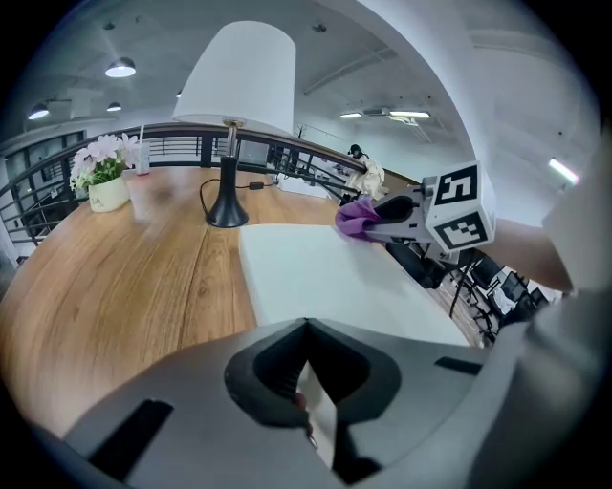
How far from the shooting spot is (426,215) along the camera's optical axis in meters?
0.149

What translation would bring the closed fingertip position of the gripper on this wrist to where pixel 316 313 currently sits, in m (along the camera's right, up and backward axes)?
(0.004, -0.011, -0.019)

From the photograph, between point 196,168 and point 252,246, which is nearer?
point 252,246

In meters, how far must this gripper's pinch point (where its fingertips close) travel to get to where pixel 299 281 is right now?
0.043

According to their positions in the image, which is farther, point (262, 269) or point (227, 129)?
point (227, 129)

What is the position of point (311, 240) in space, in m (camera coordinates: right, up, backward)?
(0.009, 0.009, -0.205)

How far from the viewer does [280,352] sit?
0.072 meters

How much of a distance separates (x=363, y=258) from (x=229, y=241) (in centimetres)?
23.6

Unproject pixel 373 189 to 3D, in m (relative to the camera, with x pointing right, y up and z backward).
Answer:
(0.575, 0.475, -1.093)

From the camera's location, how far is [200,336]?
0.118 meters

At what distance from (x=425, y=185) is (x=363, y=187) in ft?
3.524

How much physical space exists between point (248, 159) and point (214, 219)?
5.673 meters

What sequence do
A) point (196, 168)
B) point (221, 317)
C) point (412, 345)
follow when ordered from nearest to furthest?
point (412, 345) < point (221, 317) < point (196, 168)

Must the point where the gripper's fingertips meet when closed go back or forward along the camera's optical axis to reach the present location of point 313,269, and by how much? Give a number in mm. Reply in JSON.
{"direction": "forward", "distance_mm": 51}

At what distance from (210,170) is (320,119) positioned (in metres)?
5.786

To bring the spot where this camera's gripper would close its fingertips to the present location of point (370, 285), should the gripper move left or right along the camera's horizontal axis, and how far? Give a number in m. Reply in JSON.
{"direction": "right", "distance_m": 0.075}

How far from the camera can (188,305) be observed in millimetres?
139

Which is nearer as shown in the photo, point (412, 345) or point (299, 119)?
point (412, 345)

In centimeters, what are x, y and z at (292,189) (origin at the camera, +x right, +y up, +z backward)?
(-5.4, 24.6, -59.8)

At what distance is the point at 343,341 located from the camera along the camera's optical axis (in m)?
0.069

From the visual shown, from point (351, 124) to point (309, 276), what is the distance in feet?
22.808

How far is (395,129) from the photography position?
145.97 inches

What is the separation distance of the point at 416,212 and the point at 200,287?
31.7 centimetres

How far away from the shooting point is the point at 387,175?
170.58 inches

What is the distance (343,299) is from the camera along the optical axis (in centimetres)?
14.6

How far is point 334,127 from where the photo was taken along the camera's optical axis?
180.79 inches

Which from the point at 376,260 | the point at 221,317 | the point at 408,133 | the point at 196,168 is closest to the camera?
the point at 221,317
